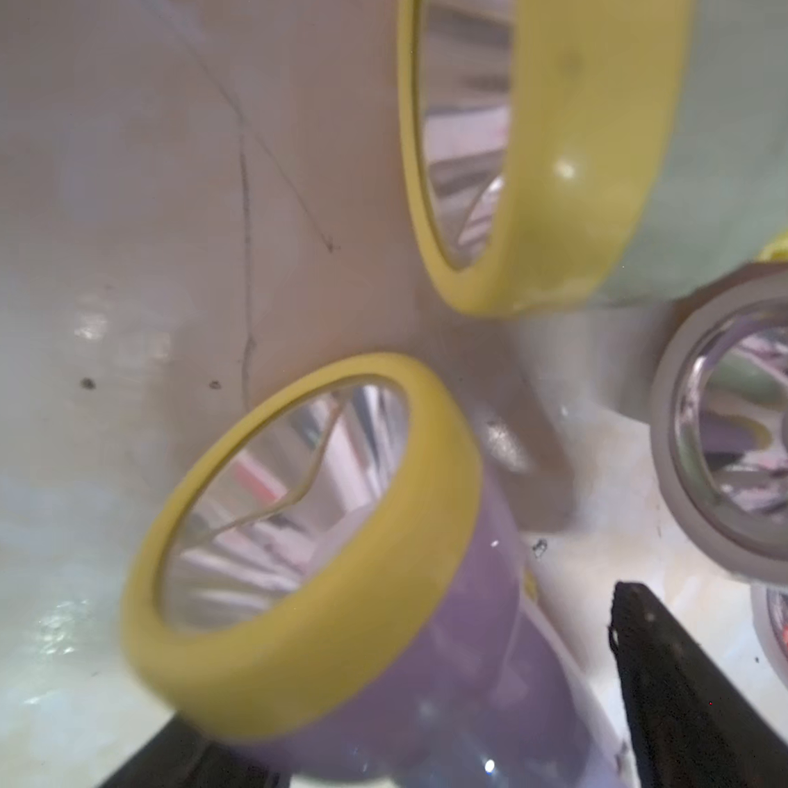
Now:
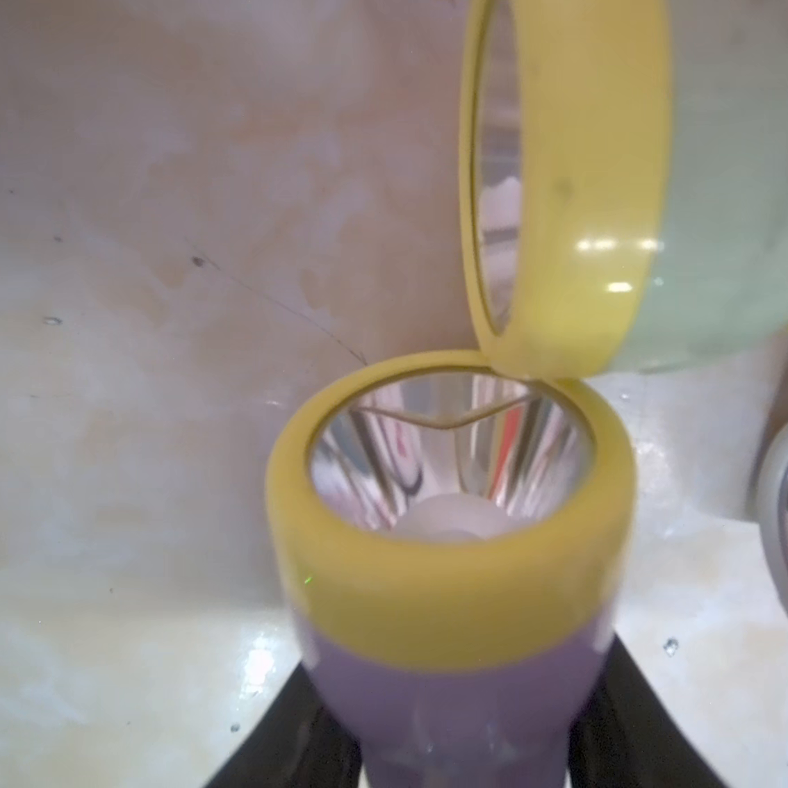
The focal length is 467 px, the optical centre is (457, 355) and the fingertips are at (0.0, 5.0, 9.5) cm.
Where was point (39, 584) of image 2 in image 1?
out of view
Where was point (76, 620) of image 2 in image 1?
out of view
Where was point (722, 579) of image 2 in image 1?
[600, 478]
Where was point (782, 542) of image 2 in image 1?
[670, 427]
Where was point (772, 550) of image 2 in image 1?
[659, 437]
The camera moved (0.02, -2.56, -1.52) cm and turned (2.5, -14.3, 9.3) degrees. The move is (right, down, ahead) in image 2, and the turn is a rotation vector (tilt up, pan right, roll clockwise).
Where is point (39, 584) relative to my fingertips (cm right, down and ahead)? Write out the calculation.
Match in image 1: out of view, so can't triangulate
Estimated depth ≈ 9.2 cm
Right of the camera ≈ -8.3 cm
Down from the camera ≈ 4.3 cm
Offset = (right, down, depth) - fingertips = (-8.3, 4.3, 9.2) - (0.0, 5.0, 9.5) = (-8.3, -0.7, -0.3) cm
Would closing now pinch that exact spot? no
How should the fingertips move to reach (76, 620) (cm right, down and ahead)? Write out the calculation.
Match in image 1: out of view, so can't triangulate
Estimated depth ≈ 9.6 cm
Right of the camera ≈ -7.9 cm
Down from the camera ≈ 5.1 cm
Offset = (right, down, depth) - fingertips = (-7.9, 5.1, 9.6) - (0.0, 5.0, 9.5) = (-7.9, 0.1, 0.1) cm
Would closing now pinch that exact spot? no
